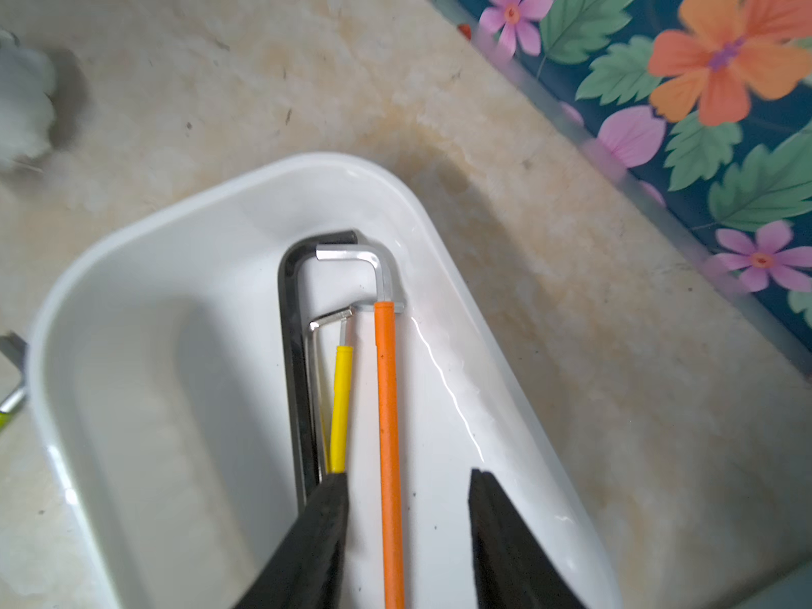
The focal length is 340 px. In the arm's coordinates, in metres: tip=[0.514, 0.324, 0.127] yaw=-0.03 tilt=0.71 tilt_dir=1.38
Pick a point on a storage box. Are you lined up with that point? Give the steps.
Storage box: pixel (160, 369)
Where the gripper would land if it went straight down: (370, 440)
Offset right in the picture ≈ -0.114 m
Offset up in the picture ≈ 0.035 m
Picture right, in the arm's axes = (cos(yaw), sin(yaw)) = (cos(-0.03), sin(-0.03)) = (1.000, -0.030)
Picture up, in the arm's axes = (-sin(yaw), cos(yaw)) = (0.030, 1.000)
Move = offset right × picture right + offset up × picture up = -0.114 × (1.000, -0.030) + 0.035 × (0.030, 1.000) = (-0.113, 0.038) m
Target = tip + move = (0.514, 0.324) + (-0.113, 0.038) = (0.401, 0.362) m
Length of the move = √((-0.113)² + 0.038²) = 0.119 m
Lined up (within 0.02 m)? 0.119 ≥ 0.02, so no
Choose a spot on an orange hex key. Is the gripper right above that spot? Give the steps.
Orange hex key: pixel (387, 422)
Where the gripper would land if it went straight down: (370, 440)
Offset right in the picture ≈ 0.008 m
Offset up in the picture ≈ 0.010 m
Picture right, in the arm's axes = (cos(yaw), sin(yaw)) = (cos(-0.03), sin(-0.03)) = (1.000, -0.030)
Picture up, in the arm's axes = (-sin(yaw), cos(yaw)) = (0.030, 1.000)
Move = offset right × picture right + offset up × picture up = 0.008 × (1.000, -0.030) + 0.010 × (0.030, 1.000) = (0.008, 0.010) m
Target = tip + move = (0.514, 0.324) + (0.008, 0.010) = (0.522, 0.334) m
Length of the move = √(0.008² + 0.010²) = 0.013 m
Lined up (within 0.02 m)? 0.013 < 0.02, so yes
